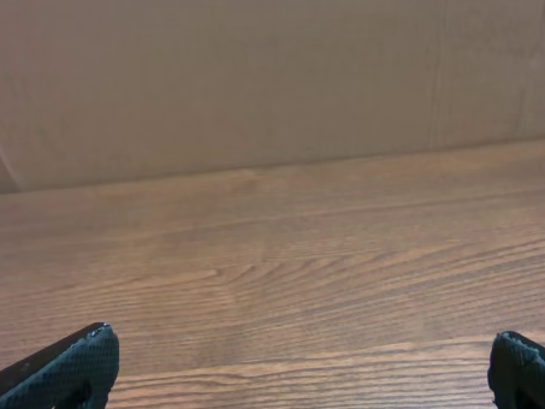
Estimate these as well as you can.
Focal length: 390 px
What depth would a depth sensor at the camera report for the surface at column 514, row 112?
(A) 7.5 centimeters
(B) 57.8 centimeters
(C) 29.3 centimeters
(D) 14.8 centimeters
(B)

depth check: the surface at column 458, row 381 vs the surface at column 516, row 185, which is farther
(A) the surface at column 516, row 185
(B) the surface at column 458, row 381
(A)

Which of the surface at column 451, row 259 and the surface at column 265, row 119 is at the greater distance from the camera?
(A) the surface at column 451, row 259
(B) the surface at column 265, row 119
(B)

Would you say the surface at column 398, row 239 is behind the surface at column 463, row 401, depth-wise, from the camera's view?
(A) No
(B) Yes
(B)

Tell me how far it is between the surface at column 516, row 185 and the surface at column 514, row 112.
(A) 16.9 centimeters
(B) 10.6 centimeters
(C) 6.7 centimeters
(A)

